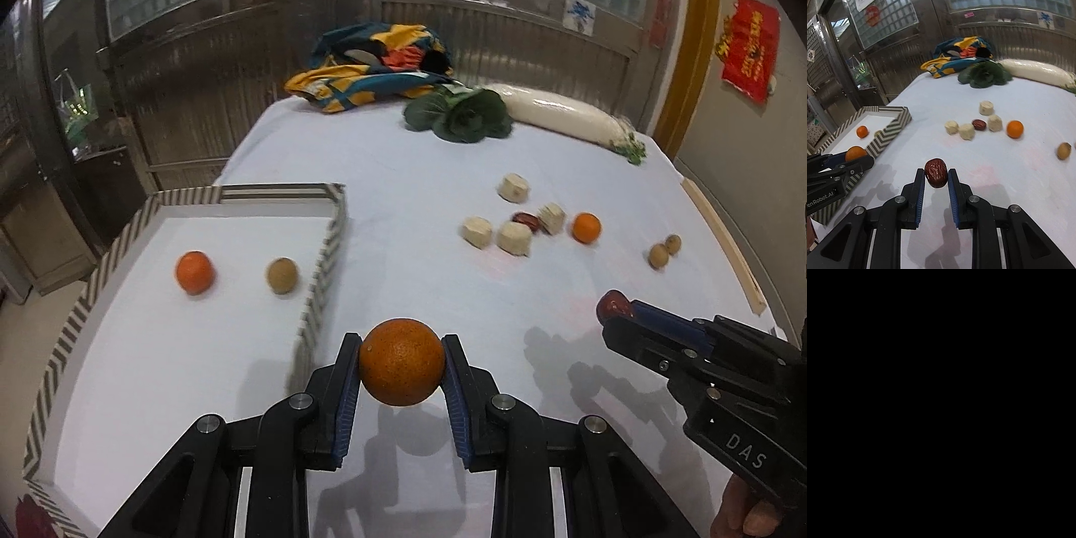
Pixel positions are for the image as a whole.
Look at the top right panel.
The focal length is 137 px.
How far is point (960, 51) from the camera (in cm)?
52.2
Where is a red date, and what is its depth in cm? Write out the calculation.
Position in the image: (936, 173)
Edges: (933, 158), (938, 188)
Size in the image = sqrt((938 - 933)**2 + (188 - 158)**2) = 30 px
Real size ~ 2.8 cm
Depth = focal length * real size / size in the image = 137 * 2.8 / 30 = 12.8 cm
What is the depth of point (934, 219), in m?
0.15
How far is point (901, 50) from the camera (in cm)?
77.2
